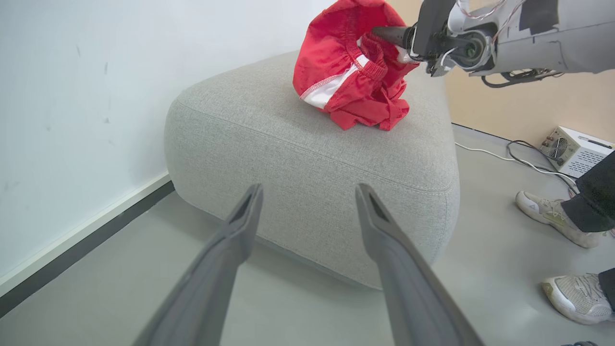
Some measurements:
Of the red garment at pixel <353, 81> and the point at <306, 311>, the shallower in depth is the red garment at pixel <353, 81>.
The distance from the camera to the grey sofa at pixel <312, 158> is 14 inches.
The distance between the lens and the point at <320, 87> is 13 inches.
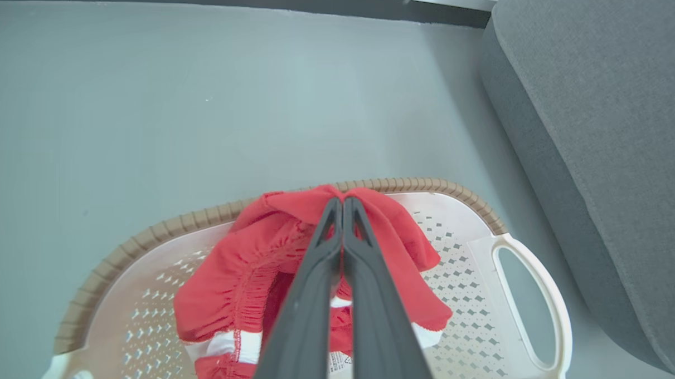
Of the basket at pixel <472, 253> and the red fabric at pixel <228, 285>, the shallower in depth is the red fabric.
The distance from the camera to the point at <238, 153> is 13 inches.
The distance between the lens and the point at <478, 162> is 17 inches.
